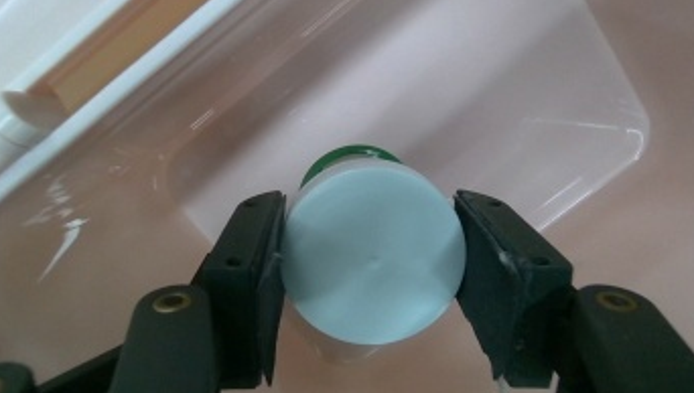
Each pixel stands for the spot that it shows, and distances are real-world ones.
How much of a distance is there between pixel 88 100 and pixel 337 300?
0.205ft

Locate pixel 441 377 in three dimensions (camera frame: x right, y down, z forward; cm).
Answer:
(4.2, 8.2, 19.9)

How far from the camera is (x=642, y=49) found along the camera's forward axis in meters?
0.20

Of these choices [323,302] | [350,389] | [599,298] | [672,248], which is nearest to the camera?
[599,298]

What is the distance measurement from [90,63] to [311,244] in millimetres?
54

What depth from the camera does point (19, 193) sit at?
0.08m

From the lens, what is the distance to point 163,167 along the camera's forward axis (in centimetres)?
19.3

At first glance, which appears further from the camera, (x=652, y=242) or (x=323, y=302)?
(x=652, y=242)

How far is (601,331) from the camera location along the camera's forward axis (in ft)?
0.21

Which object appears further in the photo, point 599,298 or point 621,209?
point 621,209

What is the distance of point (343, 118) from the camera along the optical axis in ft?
0.66

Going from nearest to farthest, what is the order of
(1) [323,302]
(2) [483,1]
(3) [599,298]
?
(3) [599,298], (1) [323,302], (2) [483,1]

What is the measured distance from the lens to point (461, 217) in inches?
3.85

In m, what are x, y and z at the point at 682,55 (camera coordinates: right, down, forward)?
(0.138, -0.058, 0.187)

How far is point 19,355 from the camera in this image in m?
0.09

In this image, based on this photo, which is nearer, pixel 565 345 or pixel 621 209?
pixel 565 345

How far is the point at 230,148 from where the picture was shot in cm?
19.7

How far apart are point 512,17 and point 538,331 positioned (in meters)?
0.17

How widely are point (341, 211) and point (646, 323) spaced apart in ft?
0.18

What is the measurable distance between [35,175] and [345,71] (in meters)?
0.14

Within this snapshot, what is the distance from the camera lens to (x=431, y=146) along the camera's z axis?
211 millimetres

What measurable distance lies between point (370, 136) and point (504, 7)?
82mm

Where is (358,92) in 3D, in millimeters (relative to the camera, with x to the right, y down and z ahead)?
(5, -47, 199)
